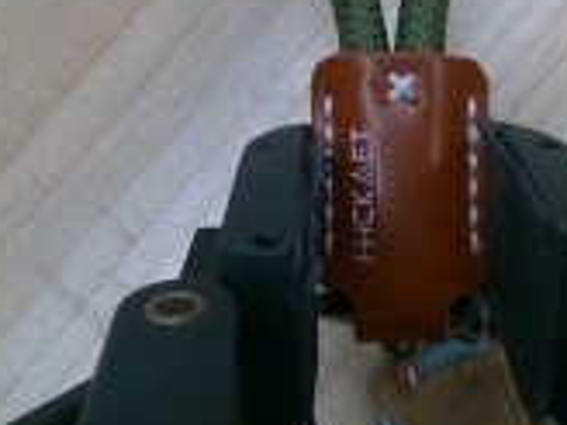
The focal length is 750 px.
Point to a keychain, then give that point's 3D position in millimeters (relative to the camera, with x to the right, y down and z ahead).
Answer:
(399,198), at (14, -2, 90)

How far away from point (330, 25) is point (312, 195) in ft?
0.209

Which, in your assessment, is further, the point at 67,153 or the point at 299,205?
the point at 67,153

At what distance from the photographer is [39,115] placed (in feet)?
0.491

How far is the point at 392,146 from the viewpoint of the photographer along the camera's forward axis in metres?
0.089

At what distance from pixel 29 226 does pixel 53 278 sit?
0.011 meters

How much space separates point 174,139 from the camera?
5.74 inches

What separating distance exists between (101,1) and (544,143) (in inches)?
3.77

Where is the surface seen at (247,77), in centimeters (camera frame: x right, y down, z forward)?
(-0.7, -2.6, 14.4)

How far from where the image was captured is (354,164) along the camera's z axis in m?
0.091

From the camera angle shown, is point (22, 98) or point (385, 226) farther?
point (22, 98)

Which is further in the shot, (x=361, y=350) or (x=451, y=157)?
(x=361, y=350)

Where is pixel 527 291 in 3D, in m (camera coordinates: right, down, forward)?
(0.027, 0.009, 0.084)

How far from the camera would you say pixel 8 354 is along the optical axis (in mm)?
149

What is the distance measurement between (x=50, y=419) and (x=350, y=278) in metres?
0.037

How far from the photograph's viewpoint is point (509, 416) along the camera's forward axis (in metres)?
0.111

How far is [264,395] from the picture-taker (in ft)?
0.261

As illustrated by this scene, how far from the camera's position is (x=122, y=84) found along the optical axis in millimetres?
148
